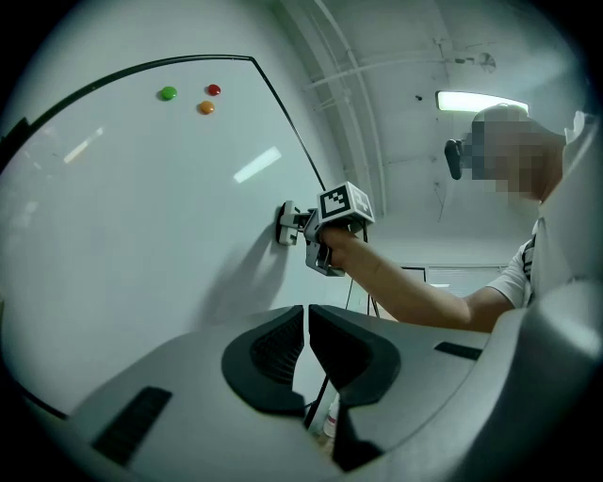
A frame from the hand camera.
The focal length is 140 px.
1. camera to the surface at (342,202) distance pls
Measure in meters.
Roughly 0.220 m.
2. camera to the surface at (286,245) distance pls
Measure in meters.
Roughly 0.355 m.
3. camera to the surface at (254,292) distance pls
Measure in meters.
Roughly 0.289 m.
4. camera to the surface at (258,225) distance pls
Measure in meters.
Roughly 0.306 m.
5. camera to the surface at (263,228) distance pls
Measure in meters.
Roughly 0.318 m.
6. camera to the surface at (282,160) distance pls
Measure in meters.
Roughly 0.371 m.
